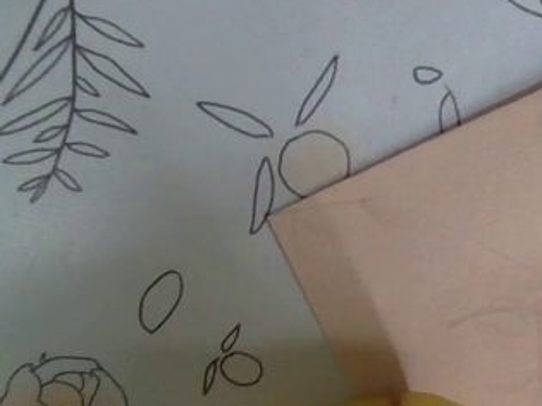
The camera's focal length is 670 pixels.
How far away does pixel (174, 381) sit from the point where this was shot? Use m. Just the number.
0.090
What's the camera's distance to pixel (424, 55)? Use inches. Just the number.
3.3
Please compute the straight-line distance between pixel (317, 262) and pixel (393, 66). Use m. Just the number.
0.027
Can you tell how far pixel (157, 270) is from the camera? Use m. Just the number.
0.087
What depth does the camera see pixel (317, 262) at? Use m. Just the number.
0.088
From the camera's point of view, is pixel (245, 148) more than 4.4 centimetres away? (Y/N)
Y
